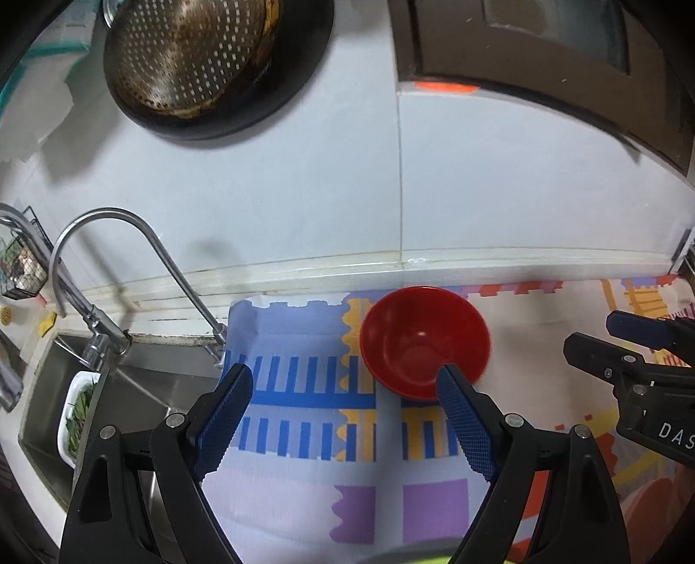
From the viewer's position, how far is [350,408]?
24.2 centimetres

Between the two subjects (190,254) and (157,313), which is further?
(157,313)

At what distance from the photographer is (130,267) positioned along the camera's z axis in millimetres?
323

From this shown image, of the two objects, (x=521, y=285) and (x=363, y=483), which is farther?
(x=521, y=285)

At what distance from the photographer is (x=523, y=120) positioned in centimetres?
16.8

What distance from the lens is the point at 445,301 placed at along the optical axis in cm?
24.7

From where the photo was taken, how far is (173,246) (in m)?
0.29

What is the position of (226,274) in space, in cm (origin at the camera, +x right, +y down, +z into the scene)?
(-15.5, -2.7, 32.8)

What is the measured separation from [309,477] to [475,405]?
0.19 m

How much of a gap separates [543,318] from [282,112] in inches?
14.32

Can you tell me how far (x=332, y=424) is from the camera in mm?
234

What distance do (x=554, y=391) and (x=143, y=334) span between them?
0.58 metres

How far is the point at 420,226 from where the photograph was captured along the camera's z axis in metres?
0.27

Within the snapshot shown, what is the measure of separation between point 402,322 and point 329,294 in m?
0.10

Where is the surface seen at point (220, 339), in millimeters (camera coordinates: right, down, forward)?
(-140, 50, 275)

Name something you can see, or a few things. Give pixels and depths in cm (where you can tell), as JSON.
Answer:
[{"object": "patterned mat", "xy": [303, 434], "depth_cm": 22.9}, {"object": "red bowl", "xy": [423, 342], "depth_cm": 26.5}, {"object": "steel sink", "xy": [130, 390], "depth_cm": 29.4}, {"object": "perforated pan", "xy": [195, 57]}, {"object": "curved faucet", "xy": [163, 254], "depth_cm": 19.0}]

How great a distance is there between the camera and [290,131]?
19.9 centimetres

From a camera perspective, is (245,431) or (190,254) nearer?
(245,431)
